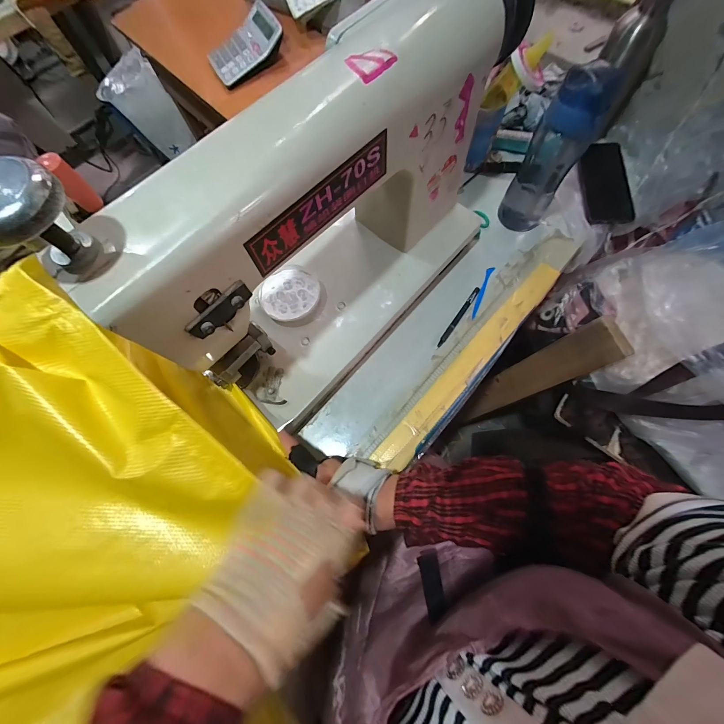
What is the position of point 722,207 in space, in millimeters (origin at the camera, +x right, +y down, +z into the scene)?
(633, -272, 543)

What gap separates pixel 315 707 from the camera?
0.385m

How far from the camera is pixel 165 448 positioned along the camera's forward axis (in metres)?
0.262

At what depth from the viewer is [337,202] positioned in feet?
0.940

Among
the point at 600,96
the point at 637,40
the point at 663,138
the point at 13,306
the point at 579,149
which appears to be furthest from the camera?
the point at 663,138

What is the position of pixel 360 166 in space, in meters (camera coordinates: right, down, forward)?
(-0.001, -0.176, 0.279)

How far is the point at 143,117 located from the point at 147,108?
0.123 feet

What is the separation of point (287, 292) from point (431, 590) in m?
0.440

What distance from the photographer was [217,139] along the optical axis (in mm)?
238

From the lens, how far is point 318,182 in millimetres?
253

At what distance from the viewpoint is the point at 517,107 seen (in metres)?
0.598

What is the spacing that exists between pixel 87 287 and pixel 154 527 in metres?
0.226

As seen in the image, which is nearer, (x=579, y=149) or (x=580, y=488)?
(x=580, y=488)

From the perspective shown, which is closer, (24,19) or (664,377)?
(664,377)

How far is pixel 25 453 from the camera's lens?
0.272 m

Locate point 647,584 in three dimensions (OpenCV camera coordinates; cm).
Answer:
(18.9, 14.7, 20.5)

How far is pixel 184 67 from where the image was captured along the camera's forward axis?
1.128m

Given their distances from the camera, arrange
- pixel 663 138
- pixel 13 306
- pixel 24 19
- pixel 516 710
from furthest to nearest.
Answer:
1. pixel 24 19
2. pixel 663 138
3. pixel 13 306
4. pixel 516 710

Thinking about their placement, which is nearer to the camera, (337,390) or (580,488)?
(580,488)

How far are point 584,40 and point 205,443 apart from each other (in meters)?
0.946

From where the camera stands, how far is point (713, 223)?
1.810 ft

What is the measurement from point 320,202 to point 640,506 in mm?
364

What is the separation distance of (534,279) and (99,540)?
25.37 inches
